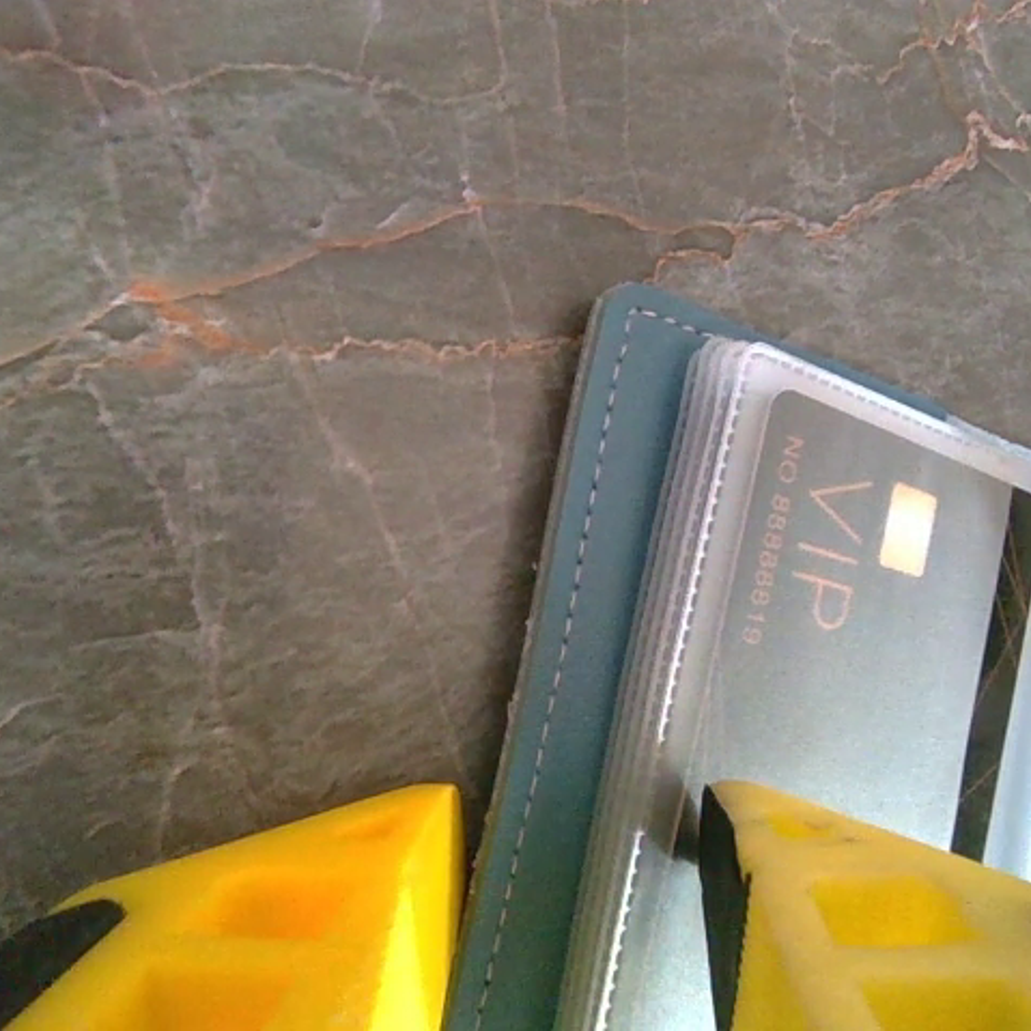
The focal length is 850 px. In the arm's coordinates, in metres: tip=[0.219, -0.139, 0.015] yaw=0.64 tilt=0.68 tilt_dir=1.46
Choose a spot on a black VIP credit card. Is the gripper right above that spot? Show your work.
Black VIP credit card: pixel (851, 653)
Spot straight below the gripper: (570, 829)
Gap right in the image: about 0.036 m
Gap up in the image: about 0.018 m
Image right, in the arm's axes = (cos(yaw), sin(yaw)) = (cos(0.64), sin(0.64)) = (0.802, 0.597)
Image up, in the arm's axes = (-sin(yaw), cos(yaw)) = (-0.597, 0.802)
Move = gap right * image right + gap up * image up = 0.036 * (0.802, 0.597) + 0.018 * (-0.597, 0.802) = (0.018, 0.036) m
New position = tip + move = (0.219, -0.139) + (0.018, 0.036) = (0.237, -0.103) m
Distance to move = sqrt(0.018^2 + 0.036^2) = 0.040 m
Lined up (within 0.02 m)? 0.040 >= 0.02, so no
